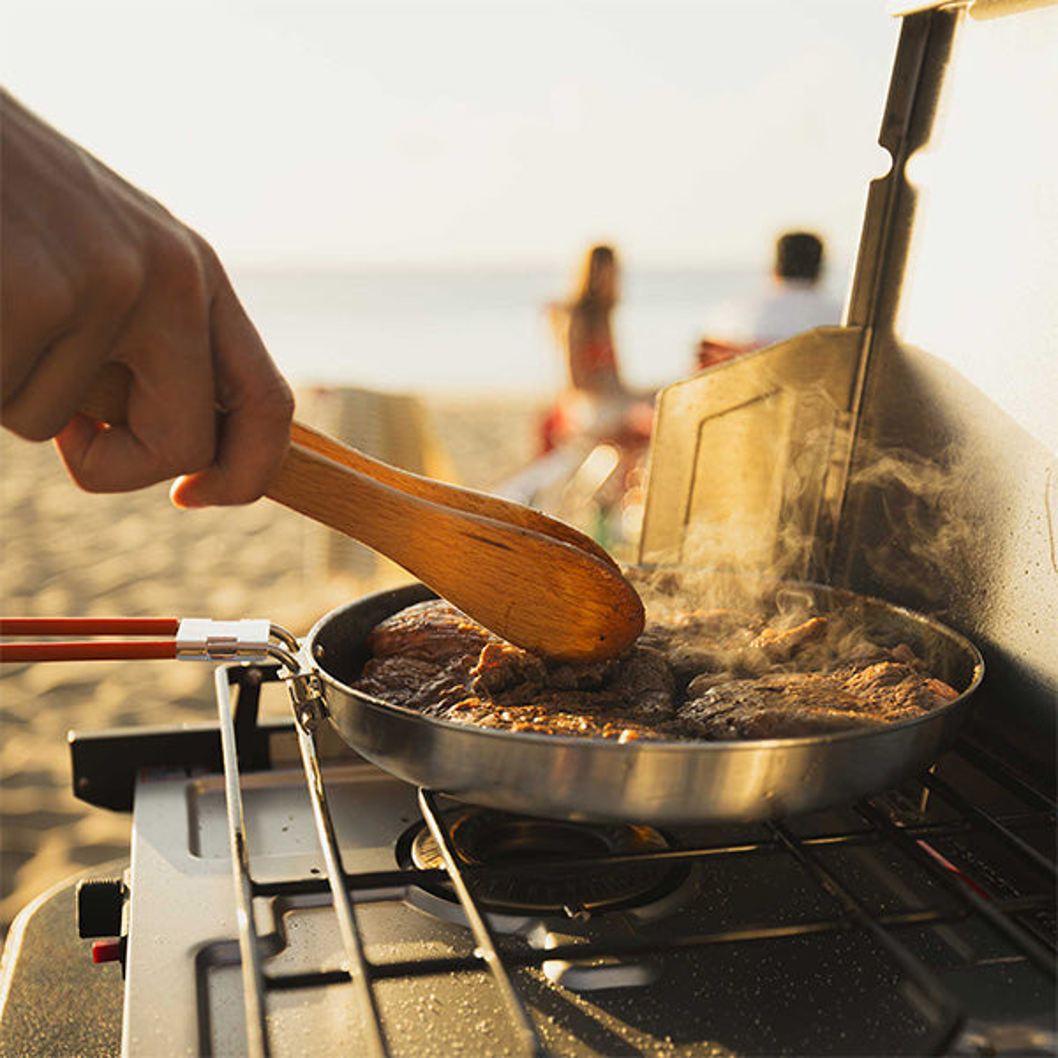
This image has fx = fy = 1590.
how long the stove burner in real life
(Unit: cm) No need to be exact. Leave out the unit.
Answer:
10
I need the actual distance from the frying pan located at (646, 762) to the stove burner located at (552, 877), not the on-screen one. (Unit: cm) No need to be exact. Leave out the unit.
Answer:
9
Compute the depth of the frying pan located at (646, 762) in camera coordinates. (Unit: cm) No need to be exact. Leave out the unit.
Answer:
48
